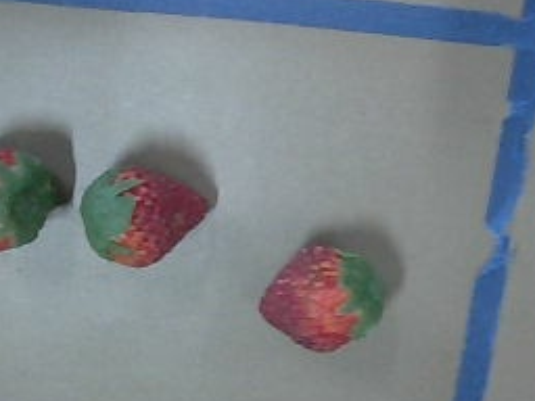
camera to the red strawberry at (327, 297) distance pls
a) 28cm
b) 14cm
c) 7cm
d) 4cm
a
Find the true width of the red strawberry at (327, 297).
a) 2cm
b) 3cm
b
